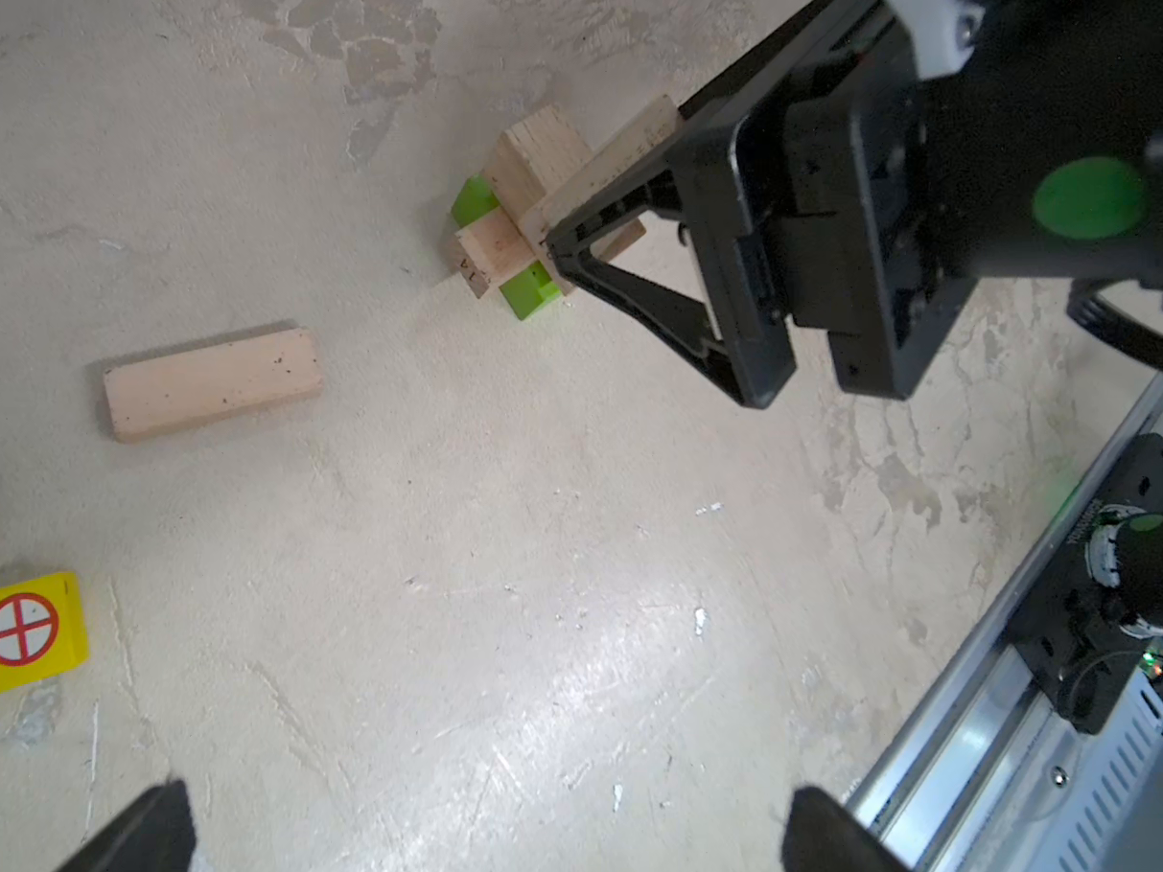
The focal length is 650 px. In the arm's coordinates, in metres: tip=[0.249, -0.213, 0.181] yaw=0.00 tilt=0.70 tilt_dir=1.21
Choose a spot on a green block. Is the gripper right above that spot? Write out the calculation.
Green block: at (527, 289)
Where the gripper would land: (355, 610)
Offset right in the picture ≈ 0.070 m
Offset up in the picture ≈ 0.127 m
Picture right, in the arm's axes = (cos(yaw), sin(yaw)) = (cos(0.00), sin(0.00)) = (1.000, 0.000)
Picture up, in the arm's axes = (-sin(yaw), cos(yaw)) = (0.000, 1.000)
Move = offset right × picture right + offset up × picture up = 0.070 × (1.000, 0.000) + 0.127 × (0.000, 1.000) = (0.070, 0.127) m
Target = tip + move = (0.249, -0.213) + (0.070, 0.127) = (0.319, -0.086) m
Distance to move = √(0.070² + 0.127²) = 0.145 m
Lined up (within 0.02 m)? 0.145 ≥ 0.02, so no
